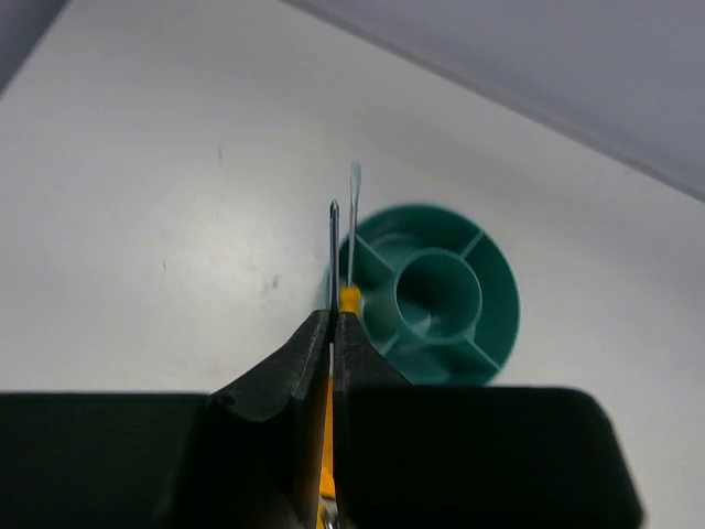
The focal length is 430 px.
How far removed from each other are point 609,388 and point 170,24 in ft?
1.878

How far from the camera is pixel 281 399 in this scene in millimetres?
74

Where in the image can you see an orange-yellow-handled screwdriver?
(334, 256)

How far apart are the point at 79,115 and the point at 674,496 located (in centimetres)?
66.7

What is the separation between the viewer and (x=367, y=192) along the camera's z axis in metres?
0.426

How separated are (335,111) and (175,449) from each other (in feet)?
1.465

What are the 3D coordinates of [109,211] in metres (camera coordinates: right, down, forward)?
(-0.210, -0.053, 0.376)

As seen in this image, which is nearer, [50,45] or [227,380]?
[227,380]

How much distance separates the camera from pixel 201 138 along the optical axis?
1.336 ft

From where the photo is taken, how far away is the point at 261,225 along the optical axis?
398 mm

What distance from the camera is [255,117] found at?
42.3 cm

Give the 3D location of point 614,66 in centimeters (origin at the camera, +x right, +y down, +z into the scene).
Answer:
(25.9, -19.9, 41.4)

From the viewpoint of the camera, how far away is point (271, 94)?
0.432 m

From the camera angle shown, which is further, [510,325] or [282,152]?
[282,152]

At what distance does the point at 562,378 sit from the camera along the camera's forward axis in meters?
0.418

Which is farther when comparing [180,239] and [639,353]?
[639,353]

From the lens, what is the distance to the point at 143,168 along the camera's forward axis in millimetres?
390

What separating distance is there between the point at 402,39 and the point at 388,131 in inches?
4.58
